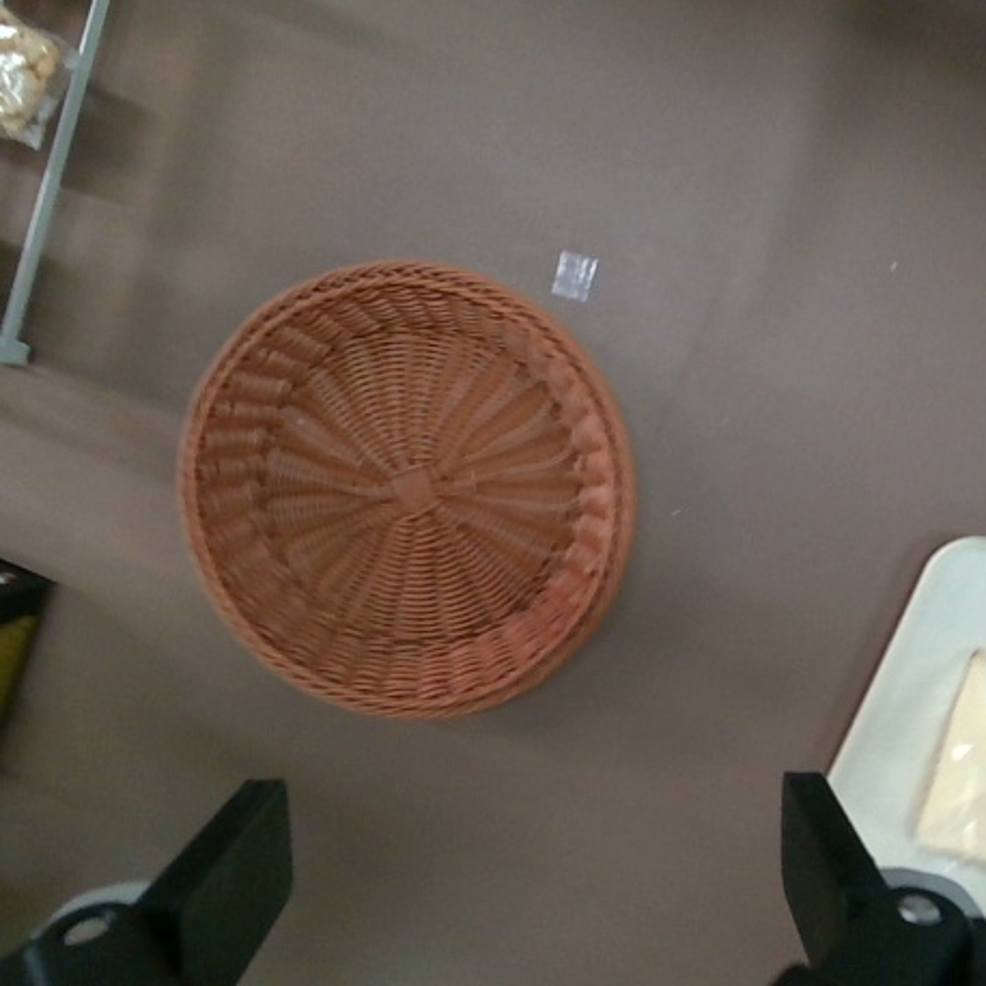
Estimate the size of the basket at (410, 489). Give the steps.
Real size ≈ 29.3 cm
Edges: (181, 489), (636, 489)
Size in the image = 636 - 181 = 455 px
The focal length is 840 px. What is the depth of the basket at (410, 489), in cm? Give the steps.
Distance from the camera = focal length * real size / size in the image = 840 * 29.3 / 455 = 54.1 cm
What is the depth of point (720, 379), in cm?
57.6
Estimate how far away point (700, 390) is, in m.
0.577
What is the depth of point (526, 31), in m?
0.559
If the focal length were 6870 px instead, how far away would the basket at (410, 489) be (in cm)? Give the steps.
Distance from the camera = focal length * real size / size in the image = 6870 * 29.3 / 455 = 442.4 cm
